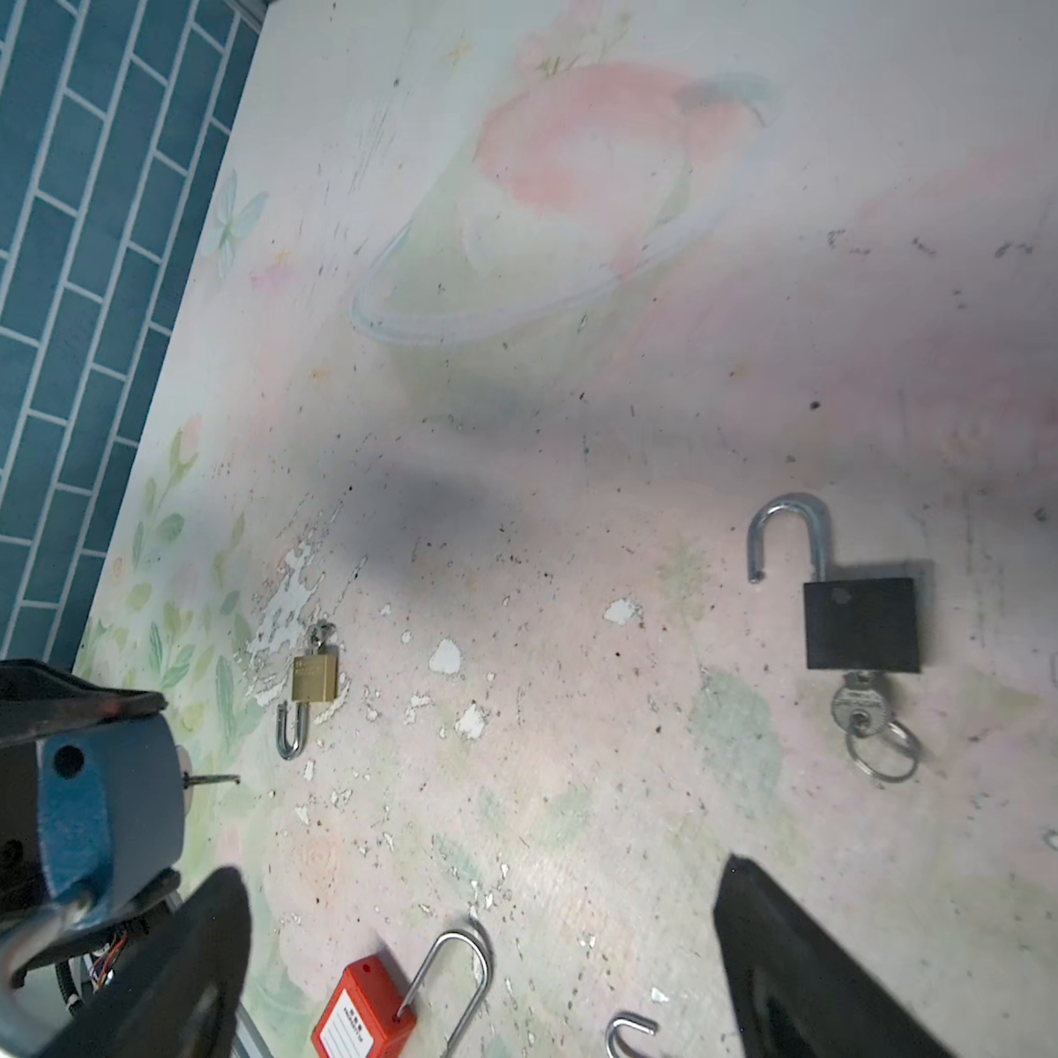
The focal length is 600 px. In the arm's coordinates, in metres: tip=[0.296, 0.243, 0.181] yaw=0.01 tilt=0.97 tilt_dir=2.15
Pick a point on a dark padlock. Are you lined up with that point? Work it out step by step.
Dark padlock: pixel (861, 614)
Spot straight below the gripper: (747, 811)
Gap right in the image ≈ 0.047 m
Gap up in the image ≈ 0.060 m
Image right, in the arm's axes = (cos(yaw), sin(yaw)) = (cos(0.01), sin(0.01)) = (1.000, 0.010)
Image up, in the arm's axes = (-sin(yaw), cos(yaw)) = (-0.010, 1.000)
Move = gap right * image right + gap up * image up = 0.047 * (1.000, 0.010) + 0.060 * (-0.010, 1.000) = (0.046, 0.060) m
New position = tip + move = (0.296, 0.243) + (0.046, 0.060) = (0.342, 0.303) m
Length of the move = sqrt(0.046^2 + 0.060^2) = 0.076 m
Lined up (within 0.02 m)? 0.076 >= 0.02, so no
